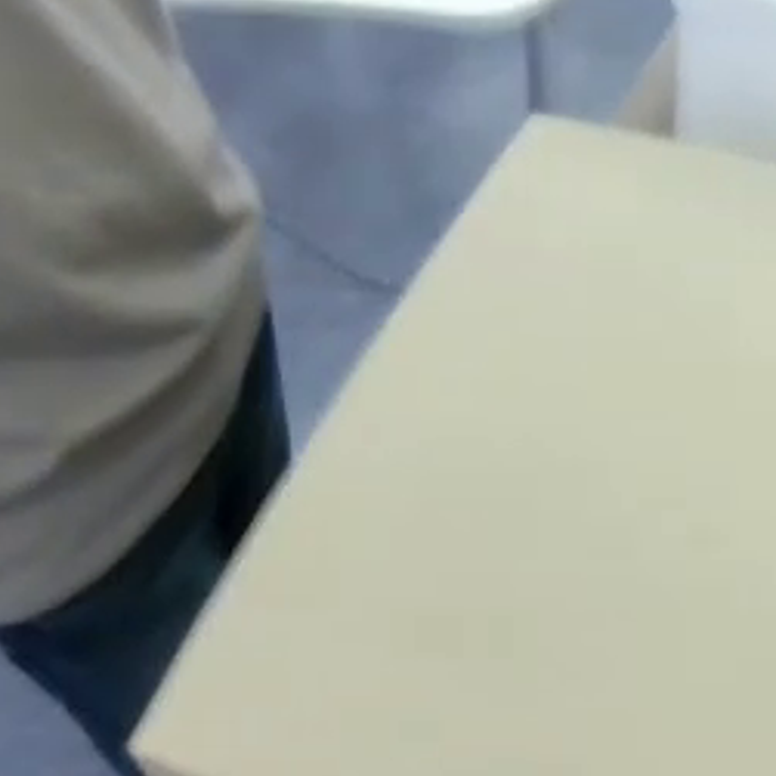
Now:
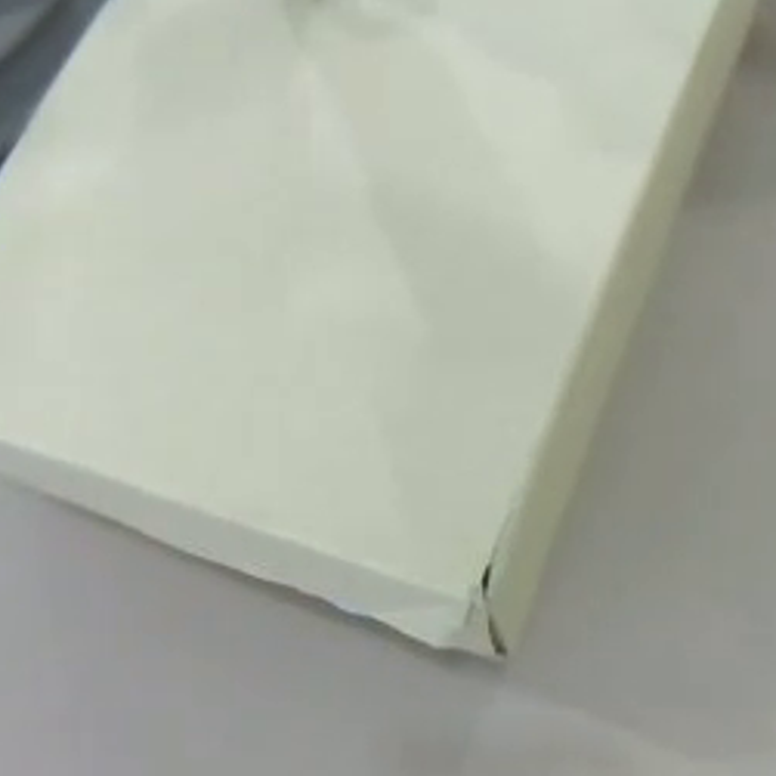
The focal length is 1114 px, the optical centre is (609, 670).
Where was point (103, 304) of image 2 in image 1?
[399, 666]
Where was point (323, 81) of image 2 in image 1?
[614, 451]
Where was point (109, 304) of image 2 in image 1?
[407, 666]
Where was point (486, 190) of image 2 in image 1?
out of view
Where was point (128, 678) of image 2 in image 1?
out of view
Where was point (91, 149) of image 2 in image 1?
[367, 499]
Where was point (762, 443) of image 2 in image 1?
out of view
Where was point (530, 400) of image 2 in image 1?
out of view
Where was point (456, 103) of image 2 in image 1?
[752, 481]
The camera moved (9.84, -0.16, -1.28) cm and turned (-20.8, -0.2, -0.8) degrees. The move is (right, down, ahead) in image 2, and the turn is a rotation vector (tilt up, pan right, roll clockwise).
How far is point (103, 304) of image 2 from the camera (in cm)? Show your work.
Same point in image 1: (399, 666)
Lens distortion: too large to triangulate
Depth by eye ~ 31.1 cm
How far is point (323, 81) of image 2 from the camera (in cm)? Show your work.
Same point in image 1: (614, 451)
Lens distortion: too large to triangulate
Depth by eye ~ 32.4 cm
